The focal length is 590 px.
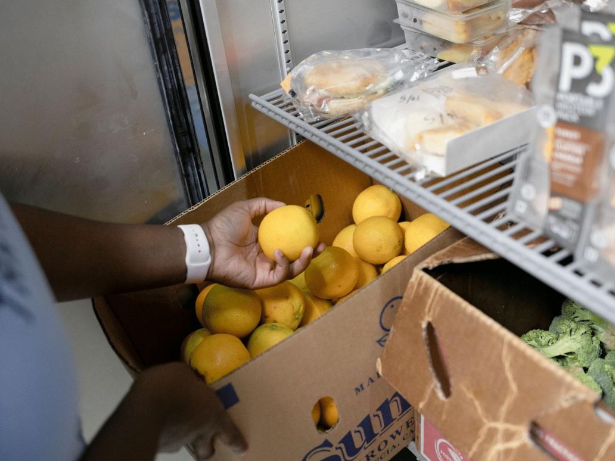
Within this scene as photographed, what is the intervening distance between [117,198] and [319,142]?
1.41 feet

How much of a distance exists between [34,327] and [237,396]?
1.18 feet

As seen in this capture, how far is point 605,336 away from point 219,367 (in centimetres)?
66

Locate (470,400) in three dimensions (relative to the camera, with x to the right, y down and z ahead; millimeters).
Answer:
(214, 224, 775)

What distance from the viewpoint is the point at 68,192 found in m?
1.09

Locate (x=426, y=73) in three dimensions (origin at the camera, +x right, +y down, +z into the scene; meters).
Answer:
(0.22, -0.30, 1.11)

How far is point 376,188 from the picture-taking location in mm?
1327

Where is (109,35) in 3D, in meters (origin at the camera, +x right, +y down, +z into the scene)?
(-0.35, -0.34, 1.04)

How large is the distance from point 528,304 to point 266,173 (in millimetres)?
581

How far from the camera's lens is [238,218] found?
1.10 m

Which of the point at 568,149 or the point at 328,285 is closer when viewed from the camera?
the point at 568,149

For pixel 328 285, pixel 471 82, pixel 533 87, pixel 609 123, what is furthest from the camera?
pixel 328 285

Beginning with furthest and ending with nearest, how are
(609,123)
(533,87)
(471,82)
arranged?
(471,82)
(533,87)
(609,123)

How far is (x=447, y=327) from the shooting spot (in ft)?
2.61

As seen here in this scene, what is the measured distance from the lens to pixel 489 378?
74cm

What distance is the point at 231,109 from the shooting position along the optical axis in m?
1.22

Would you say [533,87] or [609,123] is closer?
[609,123]

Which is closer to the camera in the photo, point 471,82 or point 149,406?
point 149,406

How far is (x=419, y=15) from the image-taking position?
1.14 metres

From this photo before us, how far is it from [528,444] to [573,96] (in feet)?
1.32

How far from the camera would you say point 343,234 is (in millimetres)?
1316

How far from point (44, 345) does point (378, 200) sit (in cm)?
87

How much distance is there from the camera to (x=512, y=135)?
2.81 ft
